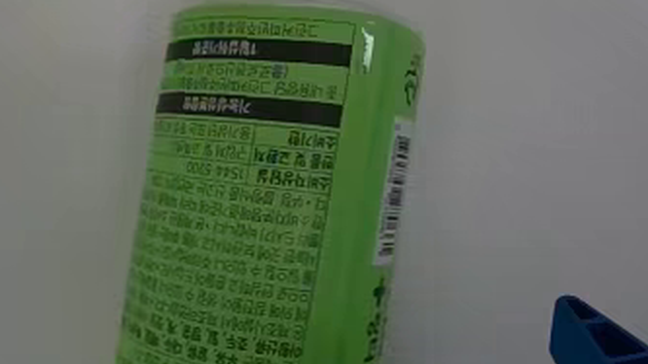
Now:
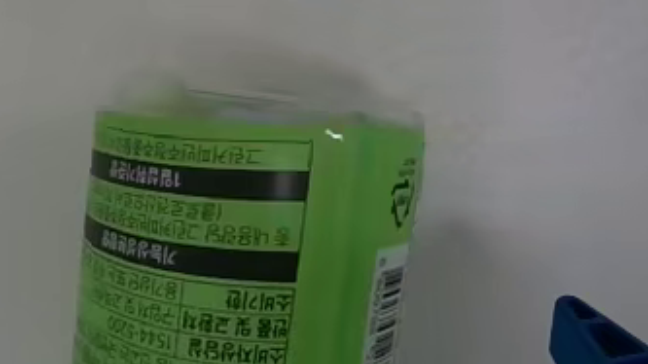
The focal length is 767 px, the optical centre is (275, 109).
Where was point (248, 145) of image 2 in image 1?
[309, 22]
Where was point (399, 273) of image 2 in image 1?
[407, 143]
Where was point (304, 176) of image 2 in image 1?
[348, 48]
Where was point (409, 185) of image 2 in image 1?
[416, 75]
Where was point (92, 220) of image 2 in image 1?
[172, 94]
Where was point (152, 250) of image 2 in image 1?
[230, 103]
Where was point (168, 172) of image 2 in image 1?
[246, 43]
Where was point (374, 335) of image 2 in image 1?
[390, 185]
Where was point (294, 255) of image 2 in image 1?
[339, 107]
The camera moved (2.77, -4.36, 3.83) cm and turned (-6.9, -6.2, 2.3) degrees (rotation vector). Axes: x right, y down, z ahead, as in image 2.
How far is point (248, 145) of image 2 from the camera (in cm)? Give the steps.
Same point in image 1: (309, 22)
Lens distortion: small
Corrected for the turn = (309, 22) rotated by (6.9, 6.2, -2.3) degrees = (389, -78)
Disparity in y = -78 − 145 = -223 px
Pixels from centre = -78 − 109 = -187 px
Depth = (focal length × move down − pixels from centre × move ahead) ÷ disparity = (767 × (-4.36) − (-187) × 3.83) ÷ (-223) = (-3344.12 − (-716.21)) ÷ (-223) = -2627.91 ÷ (-223) = 11.8 cm
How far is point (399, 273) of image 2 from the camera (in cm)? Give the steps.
Same point in image 1: (407, 143)
Lens distortion: small
Corrected for the turn = (407, 143) rotated by (6.9, 6.2, -2.3) degrees = (494, 43)
Disparity in y = 43 − 273 = -230 px
Pixels from centre = 43 − 109 = -66 px
Depth = (focal length × move down − pixels from centre × move ahead) ÷ disparity = (767 × (-4.36) − (-66) × 3.83) ÷ (-230) = (-3344.12 − (-252.78)) ÷ (-230) = -3091.34 ÷ (-230) = 13.4 cm
